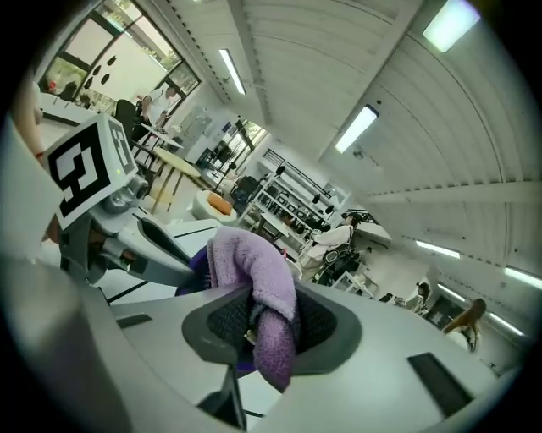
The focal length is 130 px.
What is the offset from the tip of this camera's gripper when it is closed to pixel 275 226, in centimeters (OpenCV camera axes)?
(4.4, 13.1, 243.9)

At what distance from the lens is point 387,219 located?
10.620 feet

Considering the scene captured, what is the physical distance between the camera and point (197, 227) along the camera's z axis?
40.6 centimetres

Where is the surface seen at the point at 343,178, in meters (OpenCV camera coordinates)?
(2.061, -1.162, 3.426)

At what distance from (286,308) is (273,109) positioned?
3933 mm

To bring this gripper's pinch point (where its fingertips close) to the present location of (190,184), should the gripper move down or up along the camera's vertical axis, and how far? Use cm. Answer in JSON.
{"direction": "up", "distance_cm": 92.2}

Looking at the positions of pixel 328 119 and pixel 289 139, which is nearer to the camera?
pixel 328 119

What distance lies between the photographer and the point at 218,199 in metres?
2.423

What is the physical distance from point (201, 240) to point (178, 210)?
1981 mm

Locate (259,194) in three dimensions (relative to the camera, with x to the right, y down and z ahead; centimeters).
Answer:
(-36.0, -56.1, 317.6)

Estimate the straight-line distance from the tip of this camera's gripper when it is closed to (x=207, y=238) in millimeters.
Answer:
368

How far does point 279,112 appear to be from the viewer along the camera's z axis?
9.077 ft

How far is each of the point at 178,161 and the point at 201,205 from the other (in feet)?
2.861

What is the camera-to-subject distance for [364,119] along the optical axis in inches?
45.50

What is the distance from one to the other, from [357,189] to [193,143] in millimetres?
5330

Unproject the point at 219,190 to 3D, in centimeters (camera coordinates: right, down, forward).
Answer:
(-165.1, -80.8, 368.1)

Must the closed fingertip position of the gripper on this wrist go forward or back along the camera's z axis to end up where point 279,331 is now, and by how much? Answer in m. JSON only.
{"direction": "back", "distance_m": 0.029}

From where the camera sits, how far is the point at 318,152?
10.939ft

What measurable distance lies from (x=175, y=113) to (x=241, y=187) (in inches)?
116.70

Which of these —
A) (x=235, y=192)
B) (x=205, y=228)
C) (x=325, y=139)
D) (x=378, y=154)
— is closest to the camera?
(x=205, y=228)

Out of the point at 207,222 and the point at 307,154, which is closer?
the point at 207,222

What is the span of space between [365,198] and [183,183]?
197.33 inches

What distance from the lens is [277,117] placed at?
2999mm

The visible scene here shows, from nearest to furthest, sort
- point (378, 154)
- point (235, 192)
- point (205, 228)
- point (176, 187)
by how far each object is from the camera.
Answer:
1. point (205, 228)
2. point (176, 187)
3. point (378, 154)
4. point (235, 192)

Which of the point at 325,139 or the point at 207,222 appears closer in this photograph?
the point at 207,222

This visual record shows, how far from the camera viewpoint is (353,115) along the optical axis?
1.431 m

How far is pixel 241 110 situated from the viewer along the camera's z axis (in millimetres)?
3453
